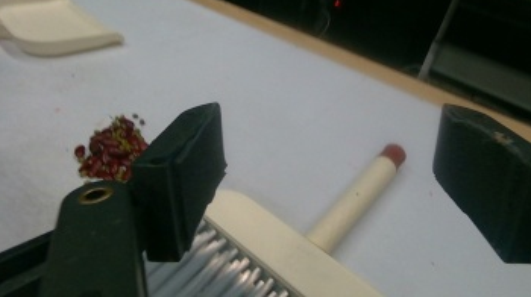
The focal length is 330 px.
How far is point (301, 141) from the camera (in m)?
0.321
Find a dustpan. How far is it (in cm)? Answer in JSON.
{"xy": [37, 20], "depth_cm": 42.8}
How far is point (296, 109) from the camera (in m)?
0.366
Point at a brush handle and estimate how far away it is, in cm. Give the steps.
Location: (340, 218)
Opposite edges: (348, 188), (369, 205)
Size in the image = √((369 − 348)² + (205 − 188)²) = 27 px
Physical size ≈ 2.1 cm
Distance from the camera = focal length × physical size / size in the image = 330 × 2.1 / 27 = 25.7 cm
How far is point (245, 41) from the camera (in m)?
0.491
